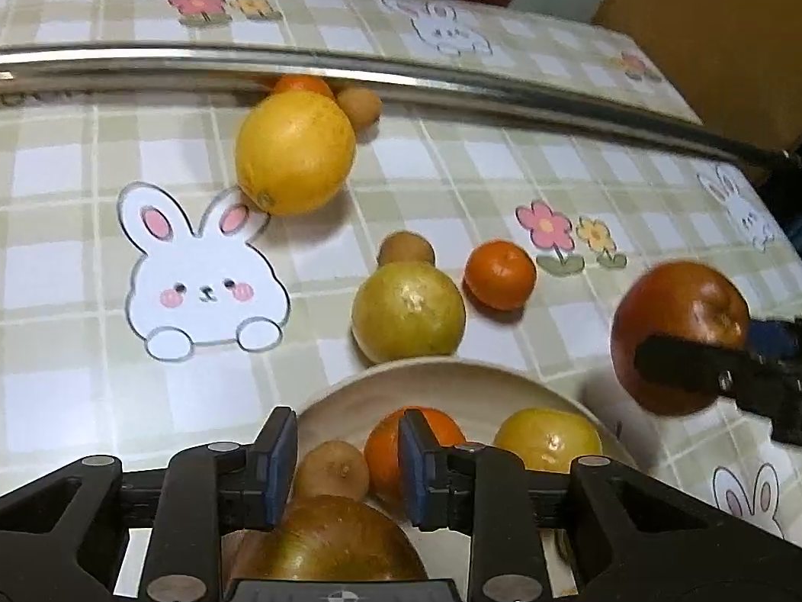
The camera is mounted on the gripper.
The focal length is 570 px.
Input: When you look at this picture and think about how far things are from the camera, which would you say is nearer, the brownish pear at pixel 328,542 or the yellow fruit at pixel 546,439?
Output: the brownish pear
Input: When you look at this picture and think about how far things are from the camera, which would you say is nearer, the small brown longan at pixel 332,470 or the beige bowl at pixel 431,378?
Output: the small brown longan
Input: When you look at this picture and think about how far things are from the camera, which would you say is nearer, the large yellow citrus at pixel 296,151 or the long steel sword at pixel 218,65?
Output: the large yellow citrus
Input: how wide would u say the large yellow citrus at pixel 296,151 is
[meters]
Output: approx. 0.056 m
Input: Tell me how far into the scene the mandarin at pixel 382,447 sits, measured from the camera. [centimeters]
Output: approx. 19.4 cm
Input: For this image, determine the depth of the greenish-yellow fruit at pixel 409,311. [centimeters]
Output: approx. 22.2 cm
